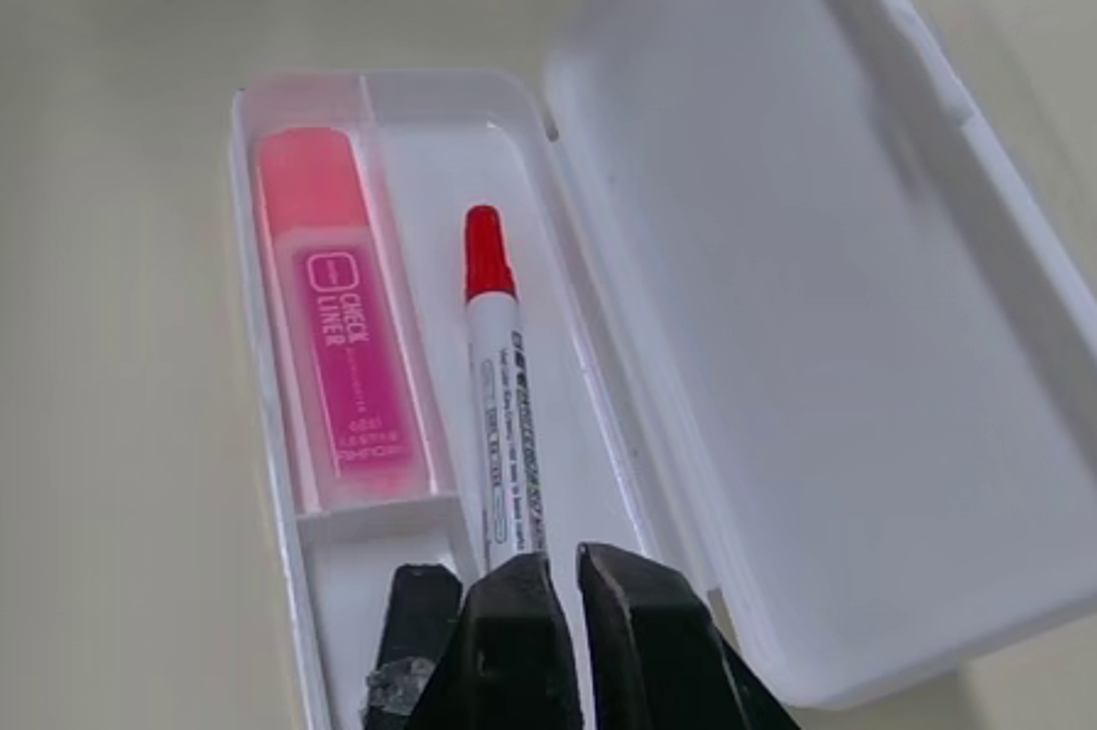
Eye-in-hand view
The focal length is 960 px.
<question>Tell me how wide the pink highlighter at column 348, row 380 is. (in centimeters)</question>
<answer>2.6 cm</answer>
